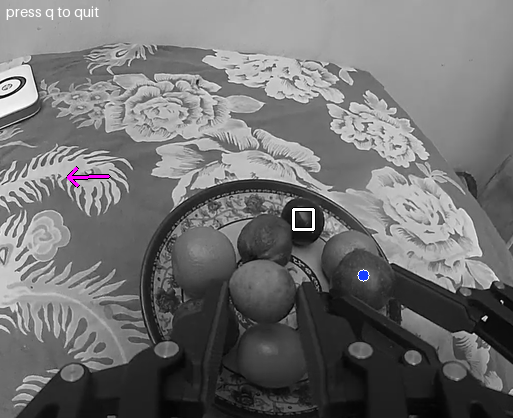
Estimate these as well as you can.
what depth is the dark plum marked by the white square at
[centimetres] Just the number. 18.4
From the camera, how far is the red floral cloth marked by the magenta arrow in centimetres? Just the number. 19.1
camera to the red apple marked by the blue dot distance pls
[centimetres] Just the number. 14.0
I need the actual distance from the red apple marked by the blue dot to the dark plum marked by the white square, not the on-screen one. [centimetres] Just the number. 5.6
